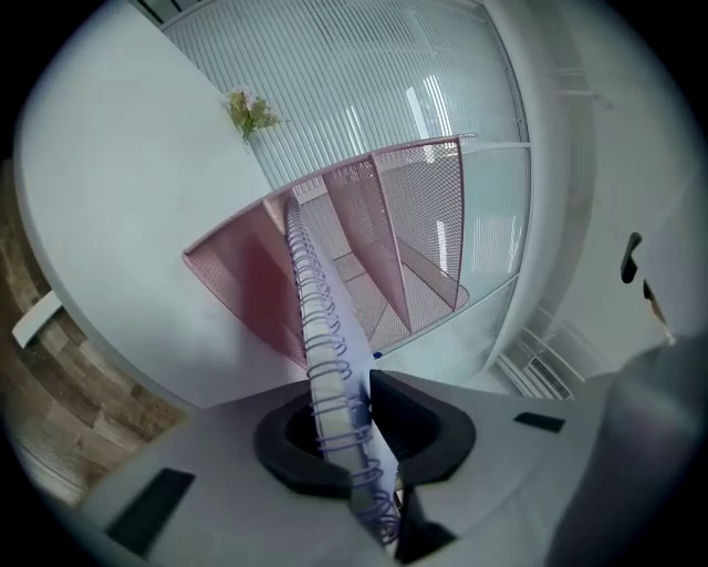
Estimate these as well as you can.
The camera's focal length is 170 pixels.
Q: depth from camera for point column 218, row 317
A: Around 11.5 cm
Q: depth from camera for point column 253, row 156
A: Around 40.0 cm
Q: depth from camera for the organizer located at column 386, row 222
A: Around 13.0 cm
